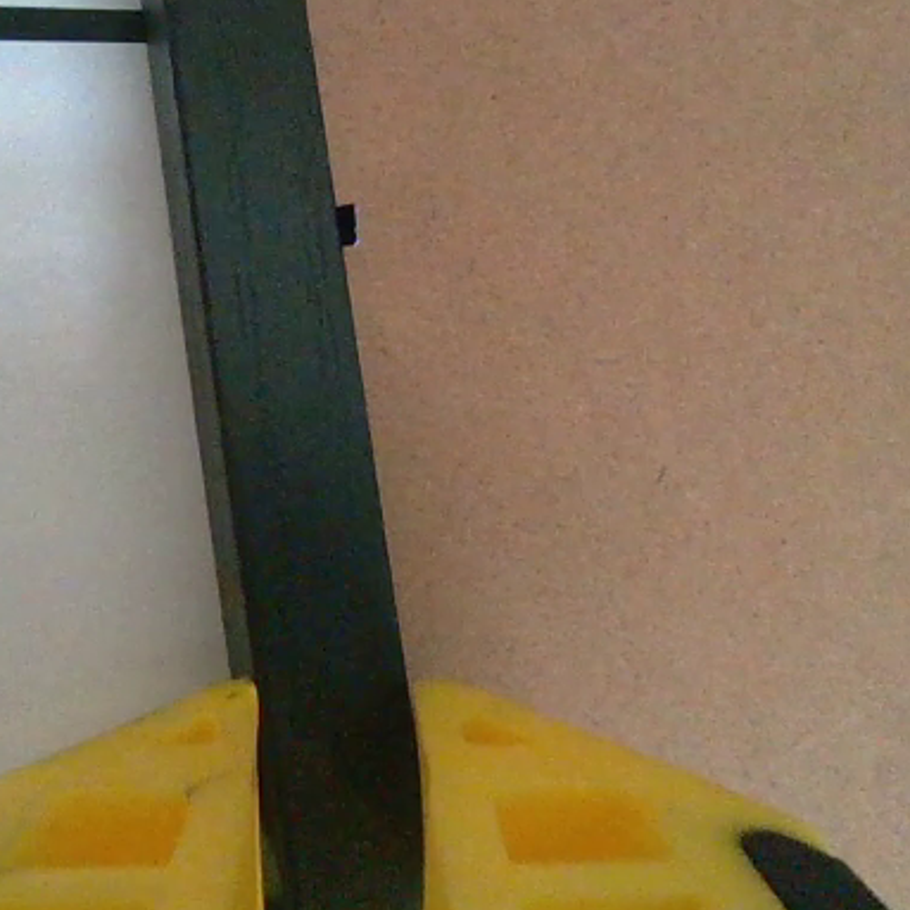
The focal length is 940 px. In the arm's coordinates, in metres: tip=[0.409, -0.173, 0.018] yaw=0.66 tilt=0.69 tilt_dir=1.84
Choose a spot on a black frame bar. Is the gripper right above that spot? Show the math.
Black frame bar: pixel (295, 516)
Going straight down, the gripper lands at: (335, 732)
Offset right in the image ≈ -0.006 m
Offset up in the image ≈ 0.021 m
Image right, in the arm's axes = (cos(yaw), sin(yaw)) = (cos(0.66), sin(0.66)) = (0.790, 0.613)
Image up, in the arm's axes = (-sin(yaw), cos(yaw)) = (-0.613, 0.790)
Move = offset right × image right + offset up × image up = -0.006 × (0.790, 0.613) + 0.021 × (-0.613, 0.790) = (-0.018, 0.013) m
Goal = tip + move = (0.409, -0.173) + (-0.018, 0.013) = (0.391, -0.160) m
Distance to move = √((-0.018)² + 0.013²) = 0.022 m
Lined up (within 0.02 m)? 0.022 ≥ 0.02, so no
